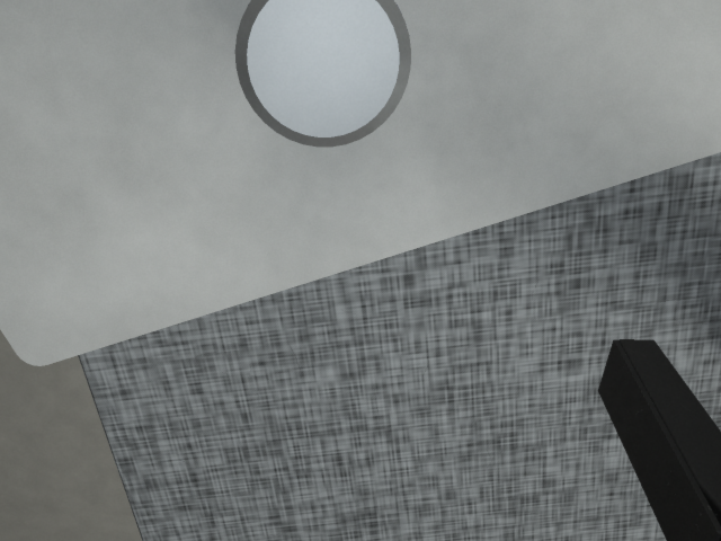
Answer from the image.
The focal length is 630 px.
Depth to the can seen at (323, 67), please. Measure in centimetres. No need to be exact.
=> 19 cm
Depth to pixel (408, 320), please. Measure in centimetres. No need to be exact.
=> 38 cm
Depth to pixel (256, 232), please. Measure in centimetres. No need to be exact.
=> 35 cm
Depth to pixel (578, 185), please. Measure in centimetres. No need to be exact.
=> 35 cm
Depth to pixel (208, 44), please. Measure in centimetres. No need to be exact.
=> 31 cm
Depth to pixel (159, 26), please. Measure in centimetres. No need to be exact.
=> 30 cm
How far into the scene is pixel (477, 443), counting from the camera (centimetres)? No need to be exact.
=> 42 cm
